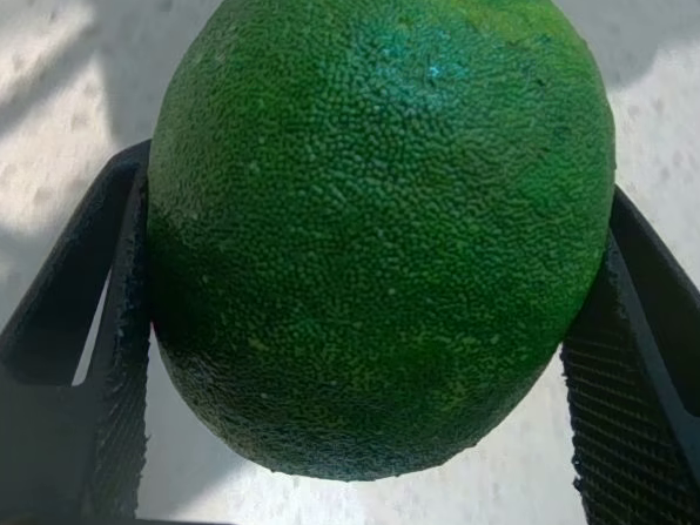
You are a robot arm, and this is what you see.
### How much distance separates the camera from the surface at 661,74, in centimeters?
about 17.9 centimeters

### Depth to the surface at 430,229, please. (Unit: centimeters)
about 8.1 centimeters

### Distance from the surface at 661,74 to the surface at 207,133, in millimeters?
about 130 millimeters

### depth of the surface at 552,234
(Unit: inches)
about 3.4 inches

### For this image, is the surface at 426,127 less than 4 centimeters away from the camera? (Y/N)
N

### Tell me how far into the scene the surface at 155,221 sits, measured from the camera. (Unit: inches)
about 3.9 inches

